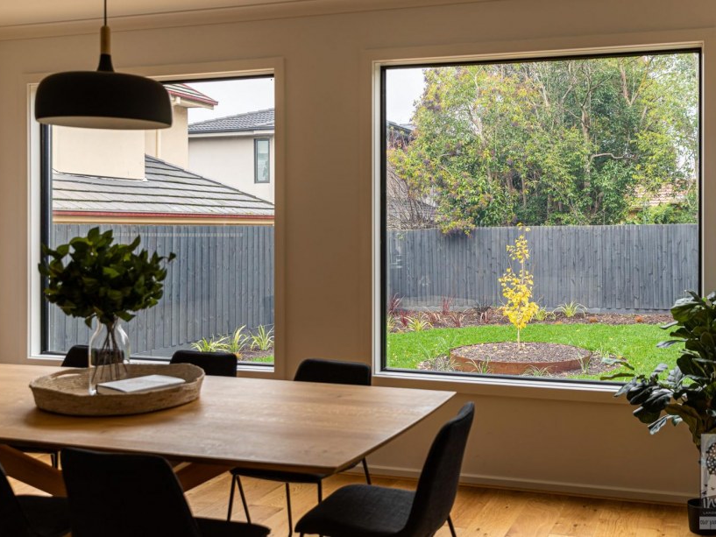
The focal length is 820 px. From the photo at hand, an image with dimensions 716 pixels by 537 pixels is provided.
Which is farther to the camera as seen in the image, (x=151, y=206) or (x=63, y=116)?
(x=151, y=206)

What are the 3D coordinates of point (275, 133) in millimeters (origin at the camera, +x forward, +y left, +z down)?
(4938, 496, -814)

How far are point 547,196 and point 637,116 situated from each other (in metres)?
0.63

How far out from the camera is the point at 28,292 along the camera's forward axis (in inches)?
218

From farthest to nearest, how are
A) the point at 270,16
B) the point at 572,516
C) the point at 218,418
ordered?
the point at 270,16 → the point at 572,516 → the point at 218,418

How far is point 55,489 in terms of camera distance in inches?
113

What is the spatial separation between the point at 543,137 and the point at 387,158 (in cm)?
91

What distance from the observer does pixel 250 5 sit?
16.0 feet

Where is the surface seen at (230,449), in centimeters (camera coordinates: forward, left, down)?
(232, 36, 51)

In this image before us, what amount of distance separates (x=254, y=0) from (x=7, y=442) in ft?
10.3

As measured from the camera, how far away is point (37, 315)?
5.61m

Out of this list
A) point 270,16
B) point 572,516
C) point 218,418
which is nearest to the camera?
point 218,418

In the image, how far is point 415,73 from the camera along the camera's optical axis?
4.76 metres

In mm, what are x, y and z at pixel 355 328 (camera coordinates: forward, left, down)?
(4798, 15, 350)

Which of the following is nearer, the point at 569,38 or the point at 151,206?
the point at 569,38

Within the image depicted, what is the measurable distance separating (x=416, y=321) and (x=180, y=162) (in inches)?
72.8

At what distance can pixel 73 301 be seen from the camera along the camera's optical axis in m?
2.79

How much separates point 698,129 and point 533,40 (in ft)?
3.24

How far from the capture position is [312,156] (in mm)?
4862

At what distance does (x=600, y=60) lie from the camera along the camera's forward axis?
14.4ft

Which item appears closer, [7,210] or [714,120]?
[714,120]

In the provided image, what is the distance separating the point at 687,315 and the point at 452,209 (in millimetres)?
1470

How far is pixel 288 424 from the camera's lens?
2.65 meters
